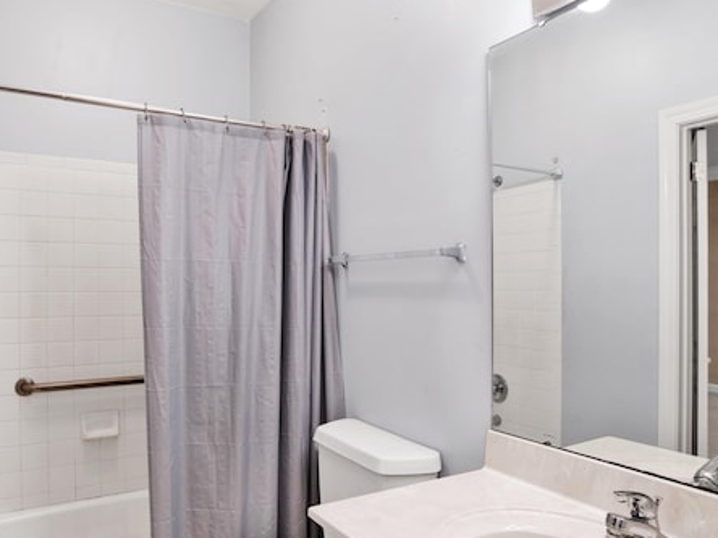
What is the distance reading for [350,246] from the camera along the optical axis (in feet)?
6.11

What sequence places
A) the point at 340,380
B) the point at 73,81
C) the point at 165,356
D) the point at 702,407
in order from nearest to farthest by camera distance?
the point at 702,407 < the point at 165,356 < the point at 340,380 < the point at 73,81

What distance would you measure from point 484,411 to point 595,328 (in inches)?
14.3

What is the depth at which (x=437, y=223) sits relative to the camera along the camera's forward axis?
1513 mm

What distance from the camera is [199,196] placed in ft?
5.47

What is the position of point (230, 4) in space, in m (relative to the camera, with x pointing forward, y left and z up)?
(2.51, 0.62, 1.26)

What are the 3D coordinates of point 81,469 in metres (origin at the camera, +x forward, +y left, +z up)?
(2.16, 1.20, -0.87)

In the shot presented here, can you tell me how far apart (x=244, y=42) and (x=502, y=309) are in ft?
6.82

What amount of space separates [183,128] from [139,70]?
3.23 ft

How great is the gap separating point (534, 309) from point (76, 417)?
1939 millimetres

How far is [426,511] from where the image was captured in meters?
1.04

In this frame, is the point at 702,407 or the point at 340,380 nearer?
the point at 702,407

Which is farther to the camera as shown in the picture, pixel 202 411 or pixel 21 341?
pixel 21 341

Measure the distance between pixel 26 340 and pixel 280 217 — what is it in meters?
1.24

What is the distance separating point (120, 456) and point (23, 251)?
98 cm

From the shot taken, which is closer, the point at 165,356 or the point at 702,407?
the point at 702,407

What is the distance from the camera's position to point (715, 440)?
952 mm

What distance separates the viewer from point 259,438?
172cm

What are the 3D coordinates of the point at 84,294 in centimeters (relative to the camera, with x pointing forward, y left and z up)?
(220, 119, -11)

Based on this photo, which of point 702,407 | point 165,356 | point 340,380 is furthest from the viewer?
point 340,380

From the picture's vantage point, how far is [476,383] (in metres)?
1.39

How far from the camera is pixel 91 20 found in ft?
7.48

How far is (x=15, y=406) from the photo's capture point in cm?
203
